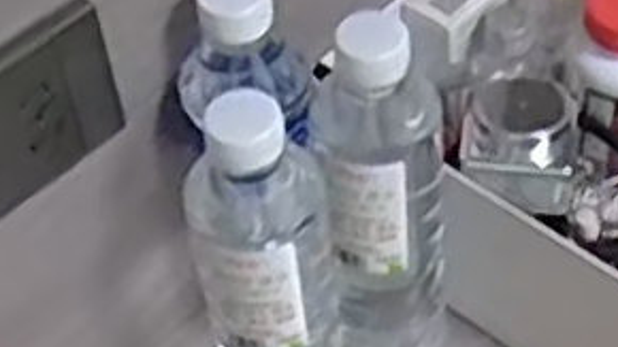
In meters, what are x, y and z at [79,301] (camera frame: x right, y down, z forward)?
(-0.116, 0.065, 0.701)

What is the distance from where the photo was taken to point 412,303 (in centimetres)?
69.7

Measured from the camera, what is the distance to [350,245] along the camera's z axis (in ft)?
2.11

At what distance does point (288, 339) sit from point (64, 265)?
0.14 m

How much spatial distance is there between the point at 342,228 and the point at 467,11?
0.17 metres

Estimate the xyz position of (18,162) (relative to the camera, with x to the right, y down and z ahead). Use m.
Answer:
(-0.121, -0.005, 0.578)

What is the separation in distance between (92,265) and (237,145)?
0.19 meters

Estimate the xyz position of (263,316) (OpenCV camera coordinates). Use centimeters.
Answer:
(-2.0, 6.3, 60.8)

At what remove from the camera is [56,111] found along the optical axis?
1.905 feet

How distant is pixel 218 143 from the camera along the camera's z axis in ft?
1.79

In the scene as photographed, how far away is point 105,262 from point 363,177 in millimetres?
172

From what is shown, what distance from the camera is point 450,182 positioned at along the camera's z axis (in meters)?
0.65

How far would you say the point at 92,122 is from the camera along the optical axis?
23.66 inches

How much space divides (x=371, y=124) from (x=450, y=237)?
89 mm

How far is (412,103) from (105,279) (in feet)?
0.64

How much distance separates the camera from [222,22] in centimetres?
58.6

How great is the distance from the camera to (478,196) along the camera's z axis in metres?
0.65

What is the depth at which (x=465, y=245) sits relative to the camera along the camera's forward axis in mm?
674

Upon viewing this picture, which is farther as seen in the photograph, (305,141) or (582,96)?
(582,96)
